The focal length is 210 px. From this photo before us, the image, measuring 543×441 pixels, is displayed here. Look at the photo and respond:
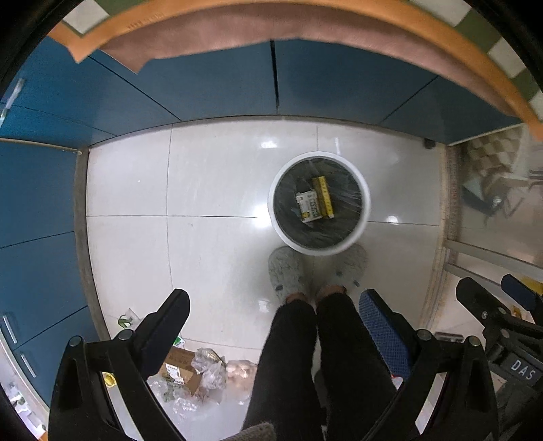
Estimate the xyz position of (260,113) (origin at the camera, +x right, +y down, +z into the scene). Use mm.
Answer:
(-40, -381, 599)

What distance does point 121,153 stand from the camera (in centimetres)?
74.4

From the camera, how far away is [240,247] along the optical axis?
77.3 centimetres

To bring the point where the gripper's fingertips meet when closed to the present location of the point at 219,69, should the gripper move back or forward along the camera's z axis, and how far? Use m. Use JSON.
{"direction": "forward", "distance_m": 0.198}

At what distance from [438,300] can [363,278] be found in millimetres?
515

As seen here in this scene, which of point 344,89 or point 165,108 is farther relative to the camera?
point 165,108

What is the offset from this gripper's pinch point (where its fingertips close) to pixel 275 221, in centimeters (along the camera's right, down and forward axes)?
(0.8, -5.6, 34.9)

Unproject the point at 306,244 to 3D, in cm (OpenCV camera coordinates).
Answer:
(8.7, 3.7, 52.2)

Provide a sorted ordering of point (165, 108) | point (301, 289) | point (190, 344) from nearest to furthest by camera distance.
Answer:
1. point (165, 108)
2. point (301, 289)
3. point (190, 344)

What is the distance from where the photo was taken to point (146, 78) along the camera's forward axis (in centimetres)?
30.7

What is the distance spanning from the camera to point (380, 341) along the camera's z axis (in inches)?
3.46

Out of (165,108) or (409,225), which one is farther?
(409,225)

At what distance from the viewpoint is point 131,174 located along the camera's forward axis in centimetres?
75.5

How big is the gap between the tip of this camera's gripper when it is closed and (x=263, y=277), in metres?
0.671

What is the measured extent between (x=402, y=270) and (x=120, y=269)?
1321mm

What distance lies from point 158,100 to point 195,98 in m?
0.108

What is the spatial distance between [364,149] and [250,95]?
1.567 ft

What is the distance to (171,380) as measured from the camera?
28.73 inches

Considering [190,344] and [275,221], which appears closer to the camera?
[275,221]

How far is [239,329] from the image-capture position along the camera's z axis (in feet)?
2.696

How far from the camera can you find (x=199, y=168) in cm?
74.1

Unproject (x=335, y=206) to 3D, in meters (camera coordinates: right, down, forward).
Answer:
(0.193, -0.073, 0.611)

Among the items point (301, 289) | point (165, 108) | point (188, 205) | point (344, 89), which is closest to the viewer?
point (344, 89)

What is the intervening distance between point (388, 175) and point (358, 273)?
1.320ft

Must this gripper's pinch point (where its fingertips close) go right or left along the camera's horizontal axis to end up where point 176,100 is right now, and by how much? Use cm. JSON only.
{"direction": "left", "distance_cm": 26.9}

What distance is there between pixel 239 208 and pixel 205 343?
65.0 cm

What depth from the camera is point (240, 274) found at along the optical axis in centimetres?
78.7
